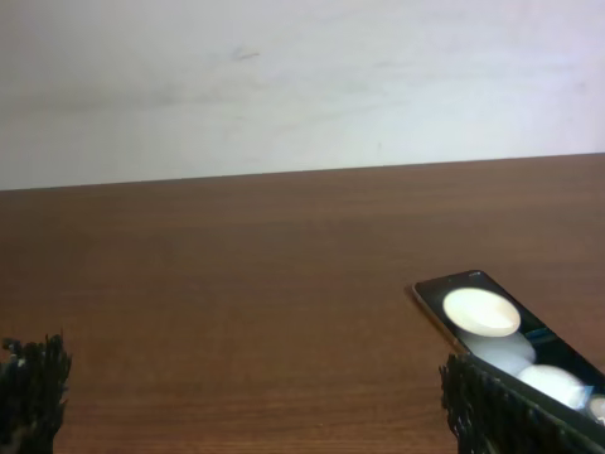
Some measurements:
When you look at this photo, can you tell me which of the two, the spot at pixel (425,435) or the spot at pixel (269,360), is positioned farther away from the camera that took it?
A) the spot at pixel (425,435)
B) the spot at pixel (269,360)
B
What depth does the camera see the spot at pixel (92,110) at?
A) 96.2 centimeters
B) 32.6 centimeters
C) 55.9 centimeters
C
The spot at pixel (495,104) is how far from the camera?
A) 58.8 centimeters
B) 90.9 centimeters
A
What's the depth of the spot at pixel (453,178) in this frame?
A) 36.3 centimeters
B) 22.9 centimeters
C) 91.2 centimeters
D) 57.6 centimeters
D
For my depth test, please say which of the spot at pixel (319,385) and the spot at pixel (300,236) is the farther object.
A) the spot at pixel (300,236)
B) the spot at pixel (319,385)
A
